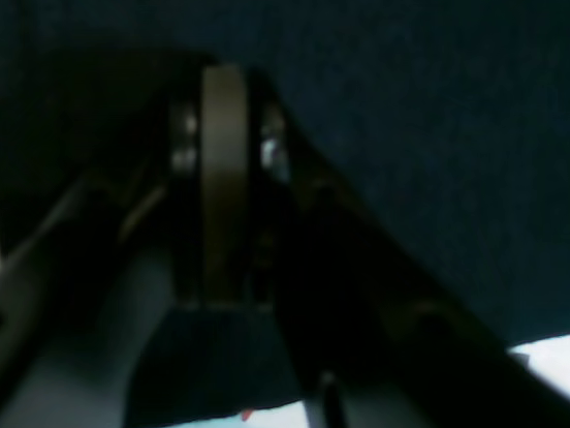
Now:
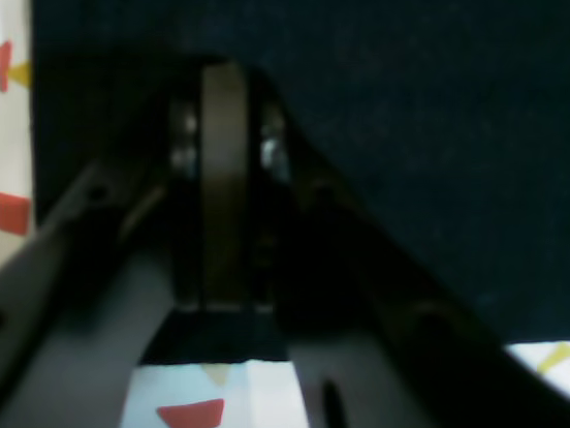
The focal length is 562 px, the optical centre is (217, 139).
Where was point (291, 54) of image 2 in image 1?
hidden
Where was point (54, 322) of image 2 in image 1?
on the gripper
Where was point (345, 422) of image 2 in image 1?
on the gripper
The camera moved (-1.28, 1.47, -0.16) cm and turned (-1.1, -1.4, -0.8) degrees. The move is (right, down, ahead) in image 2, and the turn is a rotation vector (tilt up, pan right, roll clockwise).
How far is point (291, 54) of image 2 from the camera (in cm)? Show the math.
In image 1: hidden, so can't triangulate
Depth by eye ≈ 12.1 cm
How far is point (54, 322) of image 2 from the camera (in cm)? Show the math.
In image 1: it moves with the camera, so can't triangulate
Depth by eye ≈ 6.5 cm
